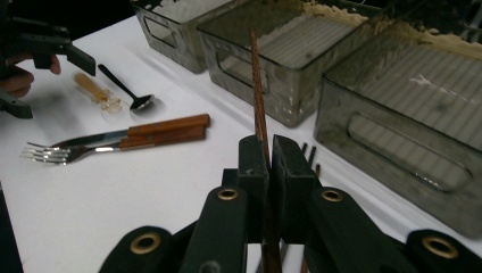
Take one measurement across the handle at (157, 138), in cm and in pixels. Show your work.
Real size ≈ 9.8 cm
Endpoints: (119, 145), (204, 131)
Size in pixels = sqrt((204 - 119)^2 + (145 - 131)^2) = 86 px
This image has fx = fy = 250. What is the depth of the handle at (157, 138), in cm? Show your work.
Distance from the camera = focal length * real size / size in pixels = 250 * 9.8 / 86 = 28.5 cm
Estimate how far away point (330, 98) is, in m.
0.204
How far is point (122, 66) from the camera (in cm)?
41.0
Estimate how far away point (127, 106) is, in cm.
33.6
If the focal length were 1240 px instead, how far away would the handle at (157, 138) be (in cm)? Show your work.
Distance from the camera = focal length * real size / size in pixels = 1240 * 9.8 / 86 = 141.3 cm
